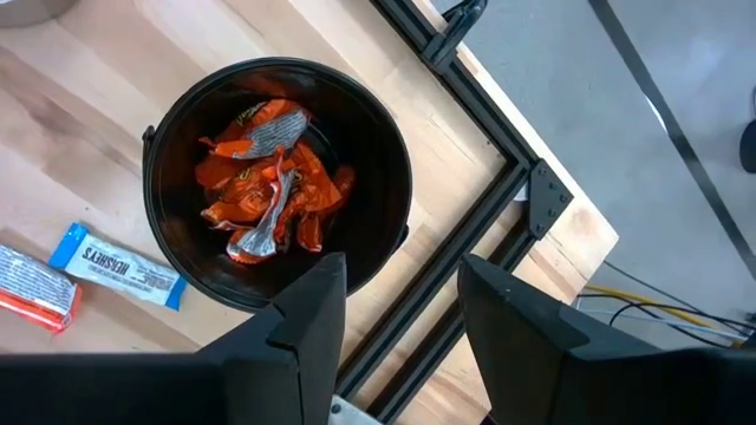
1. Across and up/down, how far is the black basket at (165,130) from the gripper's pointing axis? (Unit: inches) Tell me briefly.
It's 4.5 inches left and 1.0 inches up.
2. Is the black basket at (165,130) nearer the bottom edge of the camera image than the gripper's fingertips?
No.
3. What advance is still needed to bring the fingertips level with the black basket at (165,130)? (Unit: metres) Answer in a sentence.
The approach depth from the fingertips to the black basket at (165,130) is about 0.095 metres.
